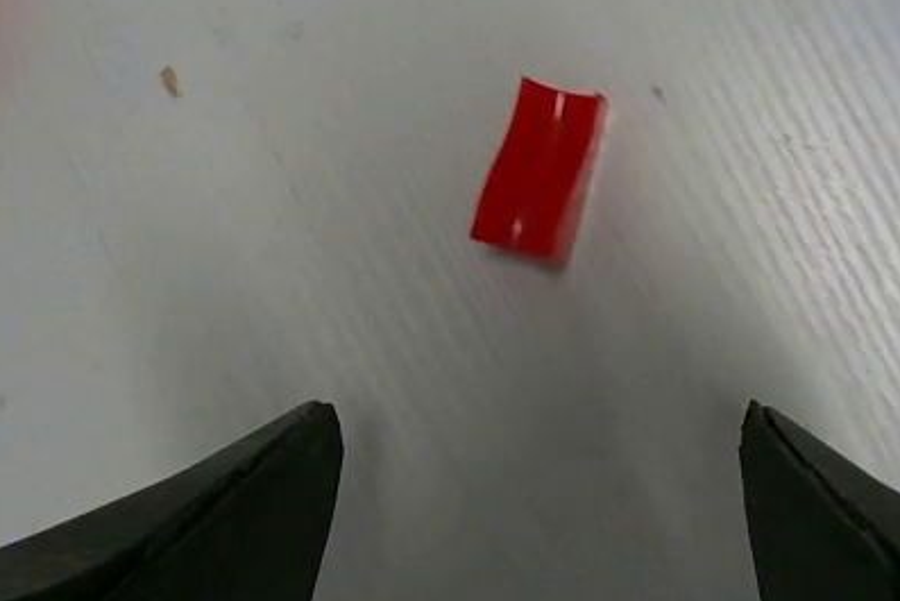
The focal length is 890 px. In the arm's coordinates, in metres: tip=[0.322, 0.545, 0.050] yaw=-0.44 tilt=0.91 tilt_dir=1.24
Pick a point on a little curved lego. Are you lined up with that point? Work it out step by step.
Little curved lego: at (540, 171)
Spot straight below the gripper: (564, 415)
Error right in the picture ≈ -0.003 m
Error up in the picture ≈ 0.045 m
Picture right, in the arm's axes = (cos(yaw), sin(yaw)) = (cos(-0.44), sin(-0.44)) = (0.905, -0.426)
Picture up, in the arm's axes = (-sin(yaw), cos(yaw)) = (0.426, 0.905)
Move = error right × picture right + error up × picture up = -0.003 × (0.905, -0.426) + 0.045 × (0.426, 0.905) = (0.016, 0.042) m
New position = tip + move = (0.322, 0.545) + (0.016, 0.042) = (0.338, 0.587) m
Distance to move = √(0.016² + 0.042²) = 0.045 m
Lined up (within 0.02 m)? 0.045 ≥ 0.02, so no
